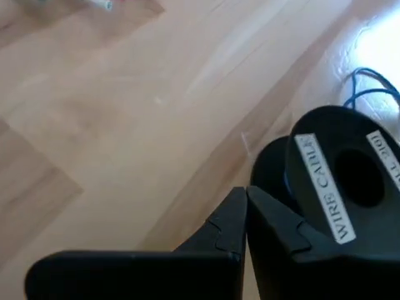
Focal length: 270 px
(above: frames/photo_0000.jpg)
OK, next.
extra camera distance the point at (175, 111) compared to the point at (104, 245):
3.0 cm
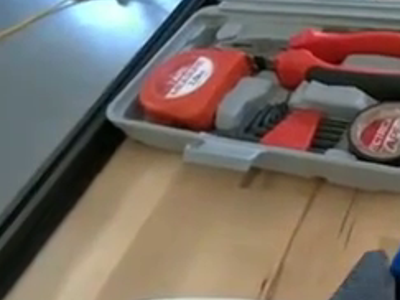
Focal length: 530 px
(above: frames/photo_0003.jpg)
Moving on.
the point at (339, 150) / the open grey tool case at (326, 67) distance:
6.3 cm
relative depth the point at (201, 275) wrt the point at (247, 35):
-10.3 cm
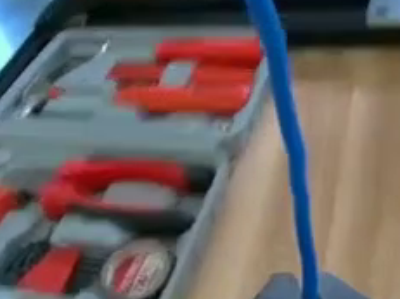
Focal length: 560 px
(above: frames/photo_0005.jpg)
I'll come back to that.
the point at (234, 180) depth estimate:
35.3 cm
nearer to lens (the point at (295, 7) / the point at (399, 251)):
The point at (399, 251)
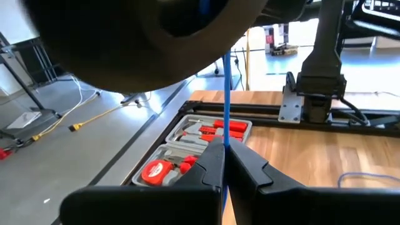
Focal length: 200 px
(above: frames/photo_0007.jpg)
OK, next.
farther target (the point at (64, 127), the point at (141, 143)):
The point at (64, 127)
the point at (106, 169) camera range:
157.4 cm
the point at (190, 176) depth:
6.4 cm
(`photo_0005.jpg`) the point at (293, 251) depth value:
30.3 cm
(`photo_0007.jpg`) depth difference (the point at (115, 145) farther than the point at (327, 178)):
145.4 cm
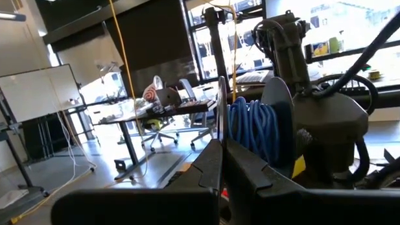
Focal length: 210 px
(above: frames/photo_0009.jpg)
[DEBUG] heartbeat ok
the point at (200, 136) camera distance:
321.5 cm
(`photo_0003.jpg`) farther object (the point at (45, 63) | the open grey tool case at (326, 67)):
The point at (45, 63)
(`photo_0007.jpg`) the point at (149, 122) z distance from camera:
193.3 cm
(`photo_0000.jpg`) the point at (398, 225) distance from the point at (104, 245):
10.8 cm
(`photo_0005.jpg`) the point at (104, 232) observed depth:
31.9 cm
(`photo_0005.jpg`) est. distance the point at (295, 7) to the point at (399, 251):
25.2 cm
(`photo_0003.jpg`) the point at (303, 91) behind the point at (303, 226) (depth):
4.3 cm
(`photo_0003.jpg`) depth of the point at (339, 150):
26.4 cm
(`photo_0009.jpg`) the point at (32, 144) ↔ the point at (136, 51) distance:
254.5 cm
